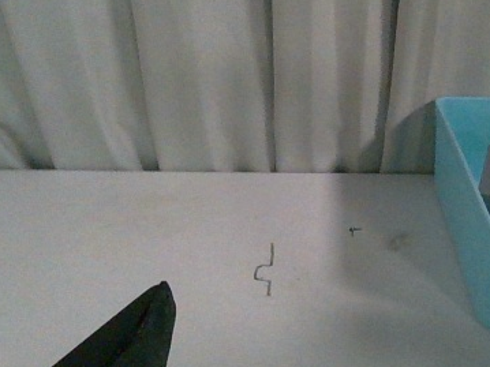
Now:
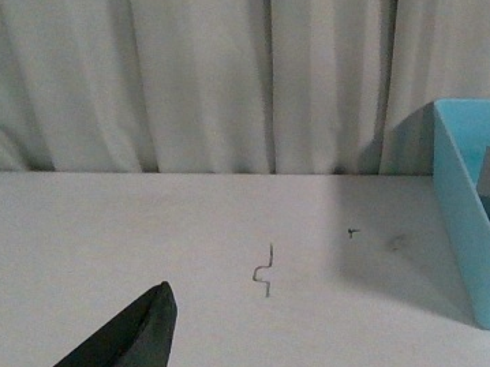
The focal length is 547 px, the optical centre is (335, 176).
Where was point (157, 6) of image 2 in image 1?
[158, 4]
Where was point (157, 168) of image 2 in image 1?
[158, 166]
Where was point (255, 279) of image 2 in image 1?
[256, 277]
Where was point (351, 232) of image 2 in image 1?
[352, 231]
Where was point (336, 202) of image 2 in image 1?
[337, 201]
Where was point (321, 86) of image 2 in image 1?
[322, 85]
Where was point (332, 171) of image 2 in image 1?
[333, 169]
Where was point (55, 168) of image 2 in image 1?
[55, 166]
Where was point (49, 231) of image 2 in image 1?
[49, 229]
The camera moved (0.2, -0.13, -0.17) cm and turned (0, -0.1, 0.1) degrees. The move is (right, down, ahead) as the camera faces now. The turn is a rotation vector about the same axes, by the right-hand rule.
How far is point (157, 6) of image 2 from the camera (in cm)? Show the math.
Match in image 1: (158, 4)
Lens distortion: small
Corrected for the turn = (158, 4) rotated by (0, 0.1, -0.1) degrees = (159, 4)
Disparity in x = 159 - 157 = 2 px, too small to triangulate
Estimated depth ≈ 51.2 cm
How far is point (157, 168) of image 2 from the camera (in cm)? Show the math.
Match in image 1: (158, 166)
Lens distortion: small
Corrected for the turn = (158, 166) rotated by (0, 0.1, -0.1) degrees = (159, 166)
Disparity in x = 159 - 157 = 2 px, too small to triangulate
Estimated depth ≈ 63.5 cm
